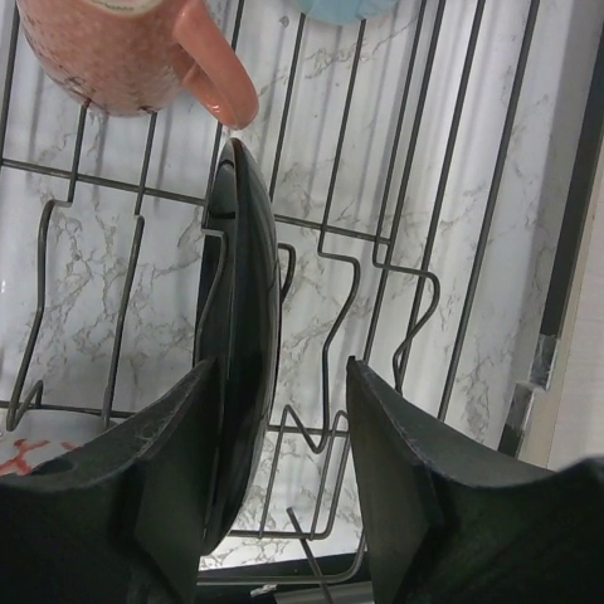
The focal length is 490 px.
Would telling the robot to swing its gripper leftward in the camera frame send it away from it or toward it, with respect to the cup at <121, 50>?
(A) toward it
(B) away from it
A
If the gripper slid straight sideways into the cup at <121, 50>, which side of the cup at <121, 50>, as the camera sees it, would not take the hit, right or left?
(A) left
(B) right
A
